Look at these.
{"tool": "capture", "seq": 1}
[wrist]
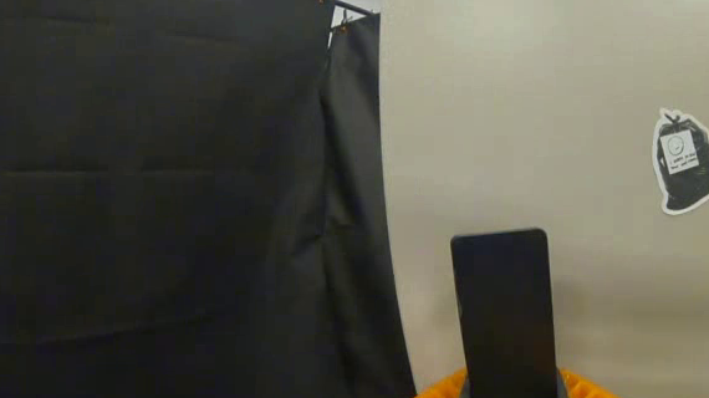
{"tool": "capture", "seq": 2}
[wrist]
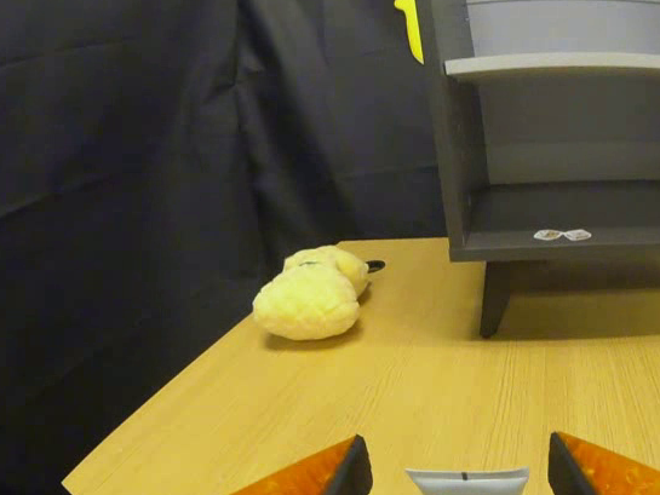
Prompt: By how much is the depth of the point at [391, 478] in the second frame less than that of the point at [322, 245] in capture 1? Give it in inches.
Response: 38.4 in.

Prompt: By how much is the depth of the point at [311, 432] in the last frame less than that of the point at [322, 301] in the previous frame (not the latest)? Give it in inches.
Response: 33.9 in.

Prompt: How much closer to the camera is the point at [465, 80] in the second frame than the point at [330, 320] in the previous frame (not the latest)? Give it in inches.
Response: 32.6 in.

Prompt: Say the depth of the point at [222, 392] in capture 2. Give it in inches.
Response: 15.7 in.

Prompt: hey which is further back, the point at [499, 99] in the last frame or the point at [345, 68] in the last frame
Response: The point at [345, 68] in the last frame.

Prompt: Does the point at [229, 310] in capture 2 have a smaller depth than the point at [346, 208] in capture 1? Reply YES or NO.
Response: YES.

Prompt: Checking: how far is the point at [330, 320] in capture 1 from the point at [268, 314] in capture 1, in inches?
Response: 8.7 in.

